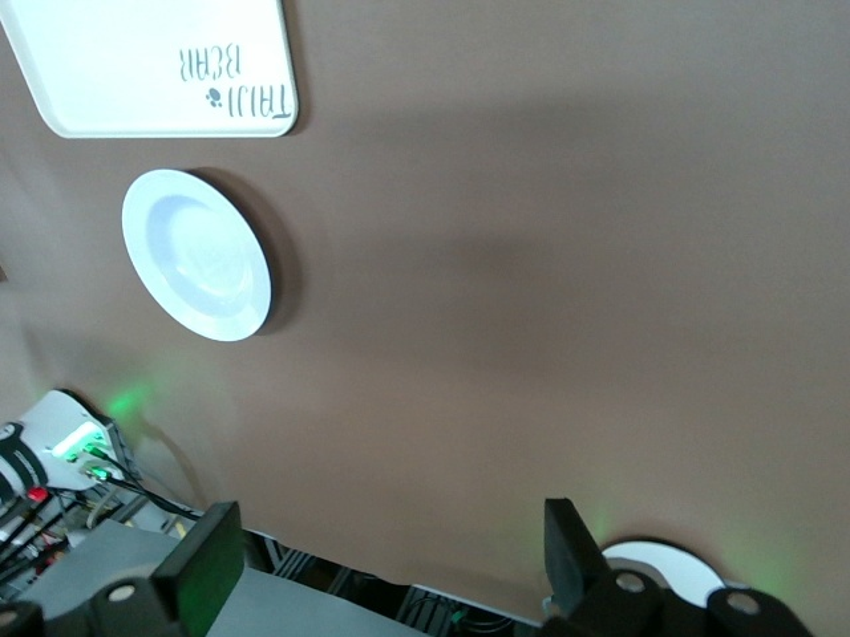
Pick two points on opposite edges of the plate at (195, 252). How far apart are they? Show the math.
Real span ≈ 21.5 cm
Opposite edges: (143, 175), (249, 334)
Apparent span = sqrt((249 - 143)^2 + (334 - 175)^2) = 191 px
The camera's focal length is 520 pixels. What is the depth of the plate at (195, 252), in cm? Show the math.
Depth = focal length * real span / apparent span = 520 * 21.5 / 191 = 58.5 cm
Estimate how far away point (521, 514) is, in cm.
64.4
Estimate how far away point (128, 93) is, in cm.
57.1
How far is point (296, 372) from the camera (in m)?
0.685
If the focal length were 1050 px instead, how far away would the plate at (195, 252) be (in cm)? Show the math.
Depth = focal length * real span / apparent span = 1050 * 21.5 / 191 = 118.2 cm
